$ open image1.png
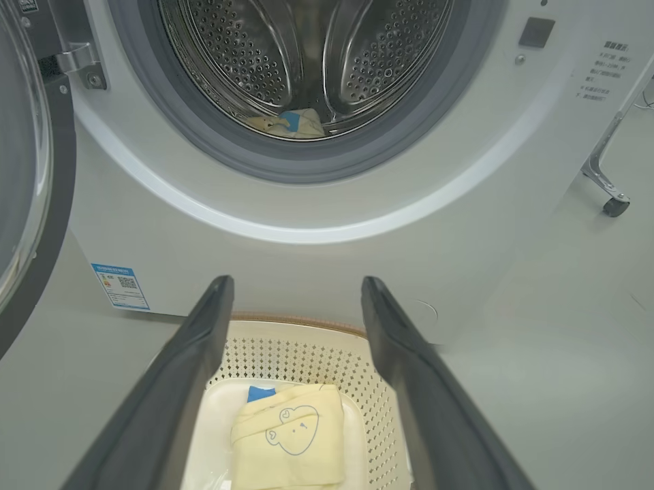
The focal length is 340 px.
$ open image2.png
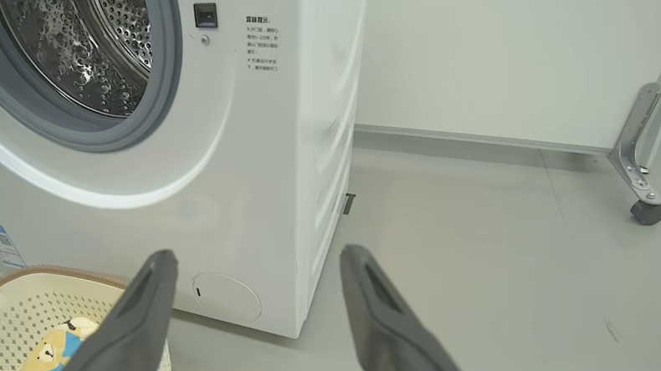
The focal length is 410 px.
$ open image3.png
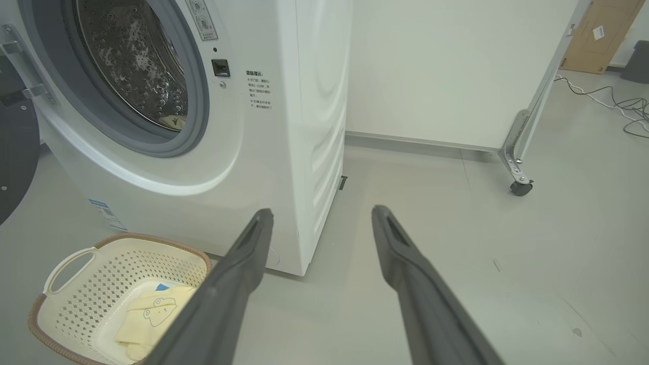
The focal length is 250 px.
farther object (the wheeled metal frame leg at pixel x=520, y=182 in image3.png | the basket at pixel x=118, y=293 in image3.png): wheeled metal frame leg
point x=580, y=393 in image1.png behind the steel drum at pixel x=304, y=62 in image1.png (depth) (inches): 9.9
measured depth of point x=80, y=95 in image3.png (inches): 17.3
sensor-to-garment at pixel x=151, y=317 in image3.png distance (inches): 19.1
